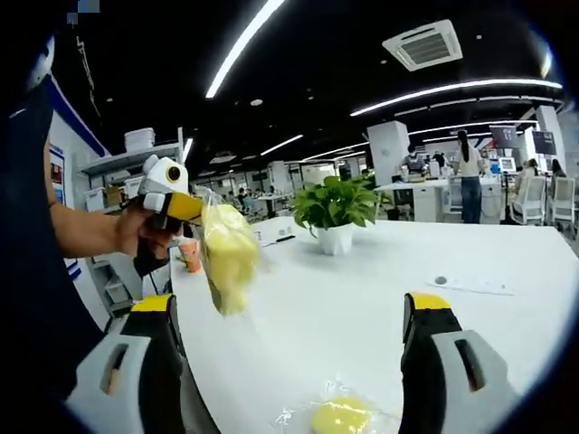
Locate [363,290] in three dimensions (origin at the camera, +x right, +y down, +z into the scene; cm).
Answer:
(20.1, 21.5, 47.3)

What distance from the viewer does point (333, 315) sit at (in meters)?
0.405

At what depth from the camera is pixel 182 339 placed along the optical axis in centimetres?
34.8

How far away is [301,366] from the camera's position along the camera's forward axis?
0.266 m

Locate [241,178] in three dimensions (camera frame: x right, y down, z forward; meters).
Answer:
(-1.661, -1.163, 6.147)

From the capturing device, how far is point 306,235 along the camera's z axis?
112.6 centimetres

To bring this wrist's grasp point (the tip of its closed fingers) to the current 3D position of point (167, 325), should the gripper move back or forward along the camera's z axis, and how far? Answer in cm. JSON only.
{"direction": "back", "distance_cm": 6.2}

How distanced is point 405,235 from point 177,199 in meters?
0.902

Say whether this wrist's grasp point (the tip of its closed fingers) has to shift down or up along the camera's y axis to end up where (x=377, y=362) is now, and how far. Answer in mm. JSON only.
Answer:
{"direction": "down", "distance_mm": 208}

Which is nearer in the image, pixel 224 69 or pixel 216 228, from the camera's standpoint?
pixel 216 228

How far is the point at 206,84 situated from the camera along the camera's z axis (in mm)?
2227

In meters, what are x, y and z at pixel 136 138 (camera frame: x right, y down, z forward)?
(-1.895, -0.915, 1.623)

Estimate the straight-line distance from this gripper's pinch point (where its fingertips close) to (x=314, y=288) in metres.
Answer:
0.453

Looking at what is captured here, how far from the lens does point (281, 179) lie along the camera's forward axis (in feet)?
19.907

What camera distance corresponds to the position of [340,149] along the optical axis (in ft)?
18.846

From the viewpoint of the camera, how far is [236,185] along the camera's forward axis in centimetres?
612.0

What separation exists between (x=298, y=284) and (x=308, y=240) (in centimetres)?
44.1

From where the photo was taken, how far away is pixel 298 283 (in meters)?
0.596

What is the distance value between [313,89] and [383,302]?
3.599 meters

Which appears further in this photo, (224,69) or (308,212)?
(224,69)

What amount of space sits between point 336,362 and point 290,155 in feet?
20.529

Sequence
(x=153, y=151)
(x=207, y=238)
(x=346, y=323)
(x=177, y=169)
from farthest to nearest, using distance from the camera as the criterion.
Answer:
(x=153, y=151), (x=346, y=323), (x=177, y=169), (x=207, y=238)

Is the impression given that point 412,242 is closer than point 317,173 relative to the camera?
Yes

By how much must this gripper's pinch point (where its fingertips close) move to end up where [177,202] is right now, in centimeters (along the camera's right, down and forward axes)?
(-13.1, -6.7, 4.9)

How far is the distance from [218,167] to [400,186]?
17.510 ft

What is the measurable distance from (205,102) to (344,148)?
4391 millimetres

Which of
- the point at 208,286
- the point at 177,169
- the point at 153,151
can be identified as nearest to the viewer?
the point at 177,169
